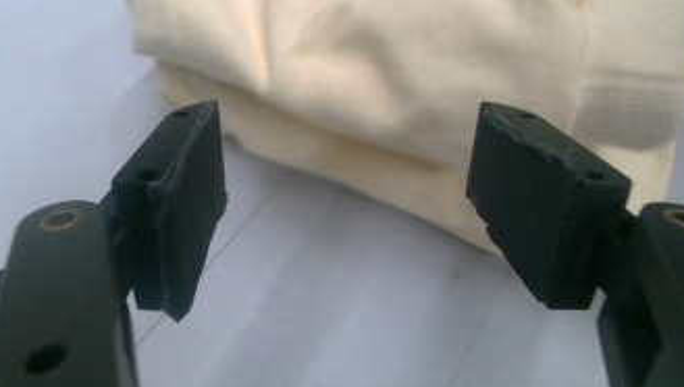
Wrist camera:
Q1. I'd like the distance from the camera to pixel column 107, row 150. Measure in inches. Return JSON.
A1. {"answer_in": 7.0}

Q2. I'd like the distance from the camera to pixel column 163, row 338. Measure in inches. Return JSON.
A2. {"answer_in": 5.9}

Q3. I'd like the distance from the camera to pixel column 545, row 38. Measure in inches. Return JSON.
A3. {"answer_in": 4.7}

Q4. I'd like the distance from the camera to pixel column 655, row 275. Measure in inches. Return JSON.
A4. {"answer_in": 2.7}

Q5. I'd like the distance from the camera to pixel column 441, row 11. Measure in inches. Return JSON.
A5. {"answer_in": 4.9}

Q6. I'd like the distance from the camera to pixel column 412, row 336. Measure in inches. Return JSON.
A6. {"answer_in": 6.5}

